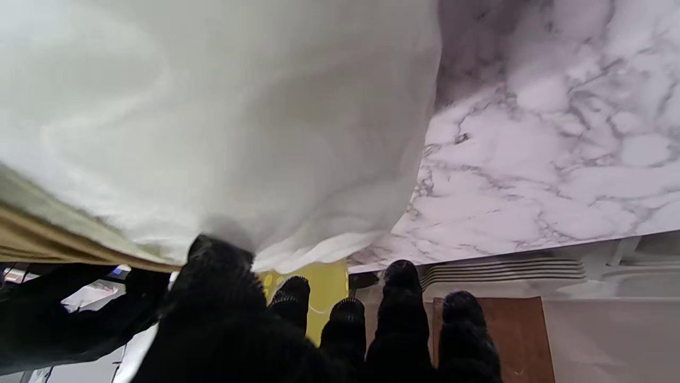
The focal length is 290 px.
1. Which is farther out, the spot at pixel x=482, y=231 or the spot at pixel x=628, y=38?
the spot at pixel x=482, y=231
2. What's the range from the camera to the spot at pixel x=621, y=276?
37.4 centimetres
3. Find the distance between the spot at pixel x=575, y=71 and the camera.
17.0 centimetres
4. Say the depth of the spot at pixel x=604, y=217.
31.1 centimetres
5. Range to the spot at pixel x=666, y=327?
34.3 centimetres
